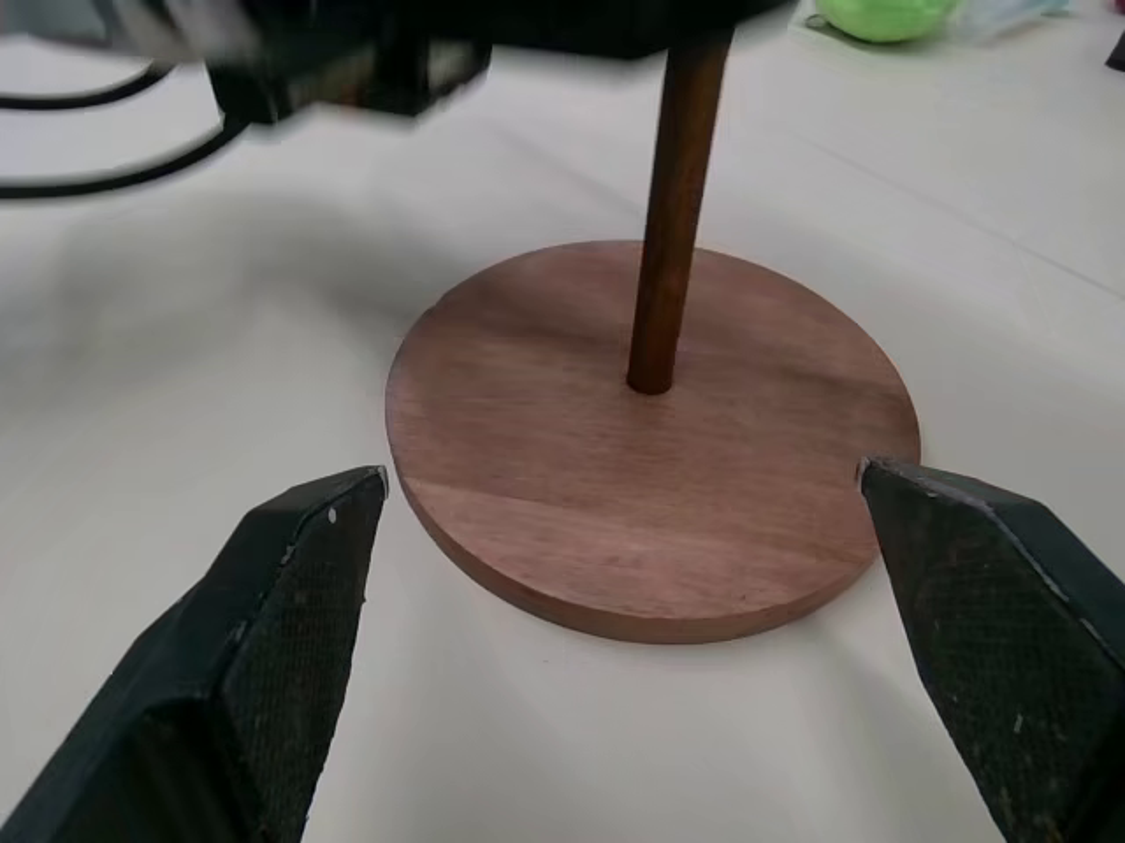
**How far from the camera would you say the pole at 681,176 is? Measure in meters. Tell me briefly.**
Looking through the camera, the pole at 681,176 is about 0.146m away.

**How wide should I open the fingers to get around the pole at 681,176? Measure in meters. Tell me briefly.**
Edge to edge, the pole at 681,176 spans 0.011m.

